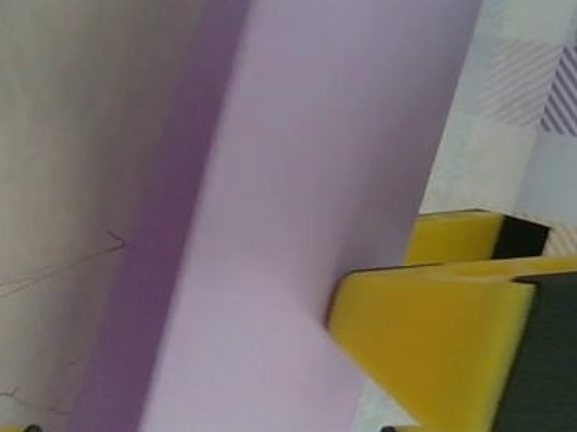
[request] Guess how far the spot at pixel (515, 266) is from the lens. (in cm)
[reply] Approximately 14.0cm.
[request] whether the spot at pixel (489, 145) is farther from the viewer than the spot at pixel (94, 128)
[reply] Yes.
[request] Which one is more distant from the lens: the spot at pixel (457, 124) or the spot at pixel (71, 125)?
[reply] The spot at pixel (457, 124).
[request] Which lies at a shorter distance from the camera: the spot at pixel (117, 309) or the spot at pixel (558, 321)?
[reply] The spot at pixel (558, 321).
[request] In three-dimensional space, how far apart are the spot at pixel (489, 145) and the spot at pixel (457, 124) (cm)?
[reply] Approximately 10.1cm.
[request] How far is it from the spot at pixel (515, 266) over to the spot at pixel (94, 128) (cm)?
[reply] Approximately 9.0cm.
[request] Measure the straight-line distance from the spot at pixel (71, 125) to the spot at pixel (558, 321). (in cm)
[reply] Approximately 9.4cm.
